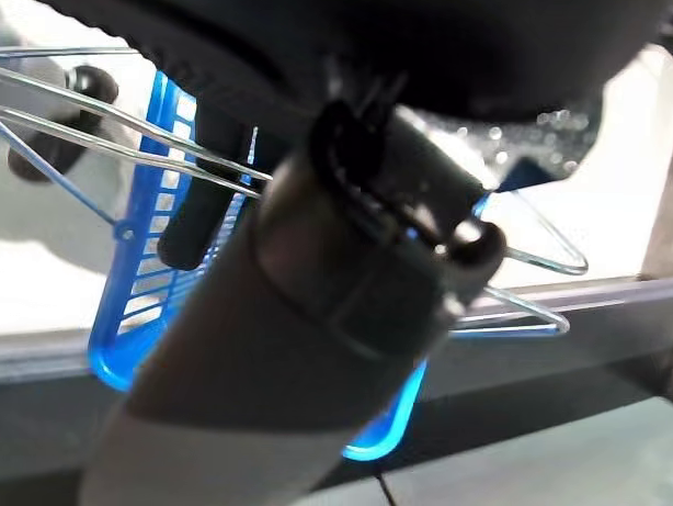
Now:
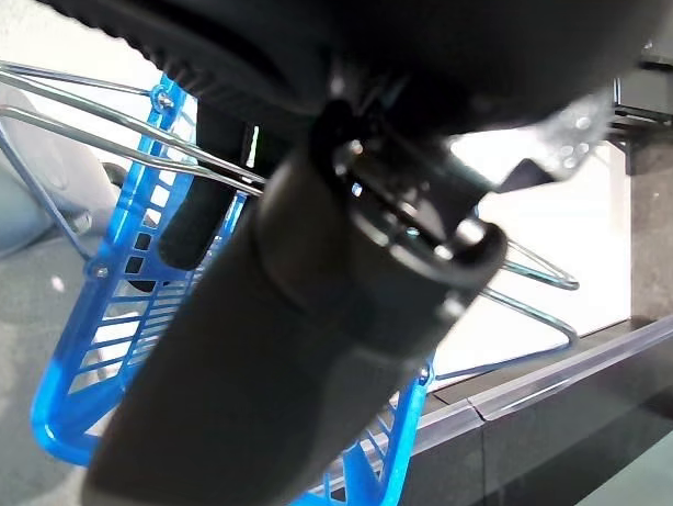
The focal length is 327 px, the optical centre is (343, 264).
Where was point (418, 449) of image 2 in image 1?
hidden
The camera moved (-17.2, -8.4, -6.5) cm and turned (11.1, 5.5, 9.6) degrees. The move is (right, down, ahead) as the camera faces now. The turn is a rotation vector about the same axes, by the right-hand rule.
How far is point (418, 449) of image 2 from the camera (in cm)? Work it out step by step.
Match in image 1: hidden, so can't triangulate
Depth by eye ≈ 48.1 cm
